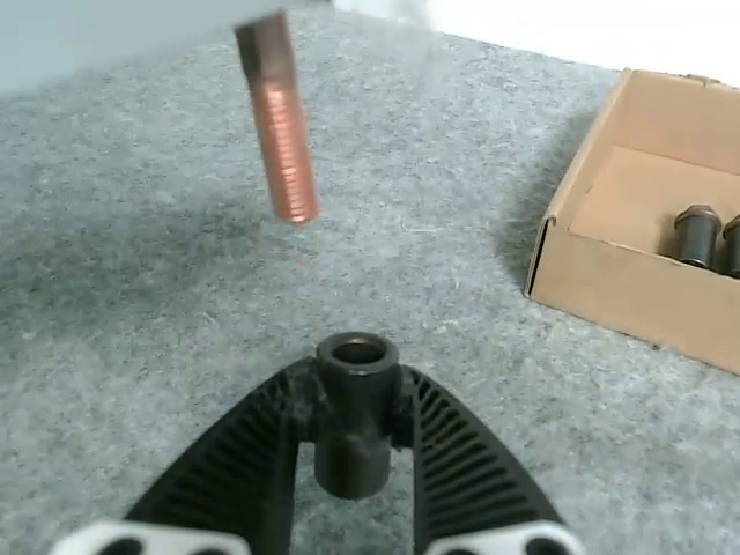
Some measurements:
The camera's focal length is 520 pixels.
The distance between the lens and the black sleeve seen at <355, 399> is 10.8 cm.
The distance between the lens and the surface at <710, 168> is 31.5 cm.
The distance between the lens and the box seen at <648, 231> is 27.8 cm.
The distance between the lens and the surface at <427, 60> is 43.5 cm.
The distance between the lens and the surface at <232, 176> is 32.9 cm.
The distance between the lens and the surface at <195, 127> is 37.3 cm.
